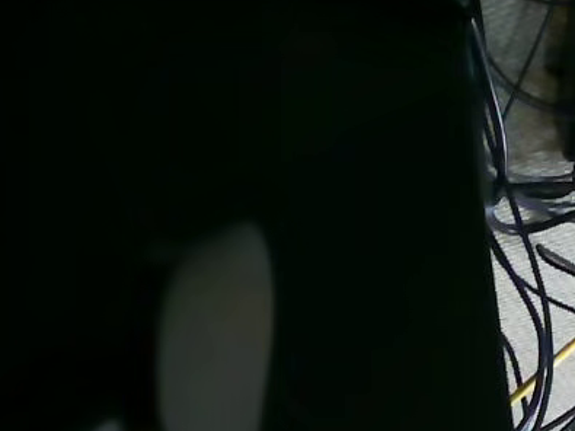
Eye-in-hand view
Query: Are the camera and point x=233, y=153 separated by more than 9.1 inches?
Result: yes
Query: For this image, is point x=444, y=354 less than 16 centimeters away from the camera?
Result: no
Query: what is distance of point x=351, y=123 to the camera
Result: The depth is 43.3 centimeters.
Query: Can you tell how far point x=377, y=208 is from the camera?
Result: It's roughly 37.3 centimeters from the lens.
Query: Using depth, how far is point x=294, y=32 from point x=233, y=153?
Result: Around 14.0 centimeters, point to point.
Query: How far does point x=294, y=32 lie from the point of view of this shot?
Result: Looks like 52.2 centimeters.
